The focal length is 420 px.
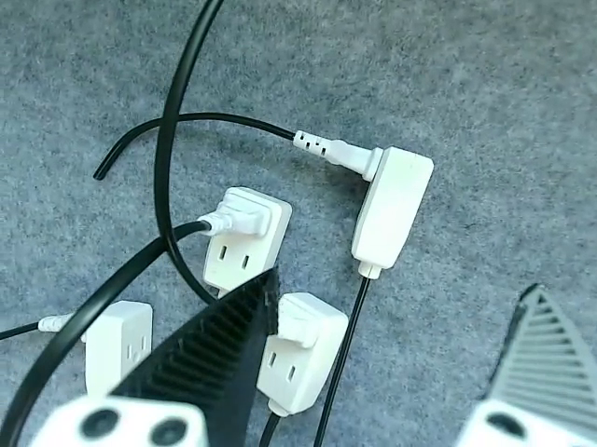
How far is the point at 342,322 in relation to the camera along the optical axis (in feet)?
0.604

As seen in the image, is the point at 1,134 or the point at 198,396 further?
the point at 1,134

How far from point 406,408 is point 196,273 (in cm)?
12.2

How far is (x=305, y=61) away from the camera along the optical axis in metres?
0.197

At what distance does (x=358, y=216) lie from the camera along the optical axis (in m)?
0.184

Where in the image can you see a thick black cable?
[163,147]

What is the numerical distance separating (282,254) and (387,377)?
76 mm

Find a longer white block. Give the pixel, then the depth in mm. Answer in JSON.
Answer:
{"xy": [392, 209], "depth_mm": 168}

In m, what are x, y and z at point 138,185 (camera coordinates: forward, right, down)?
(0.220, -0.084, -0.021)

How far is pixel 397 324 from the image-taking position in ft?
0.644

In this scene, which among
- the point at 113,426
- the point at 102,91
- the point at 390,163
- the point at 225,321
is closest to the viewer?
the point at 113,426

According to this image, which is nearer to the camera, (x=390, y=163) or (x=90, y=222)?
(x=390, y=163)

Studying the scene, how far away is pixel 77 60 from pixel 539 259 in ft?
0.804

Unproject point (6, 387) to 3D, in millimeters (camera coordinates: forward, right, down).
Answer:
(244, -170, 94)

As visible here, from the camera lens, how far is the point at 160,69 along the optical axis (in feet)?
0.696

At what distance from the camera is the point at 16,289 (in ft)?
0.782

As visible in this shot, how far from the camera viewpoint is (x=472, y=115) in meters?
0.184

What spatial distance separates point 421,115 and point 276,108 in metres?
0.067

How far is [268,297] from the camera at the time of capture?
0.400 feet
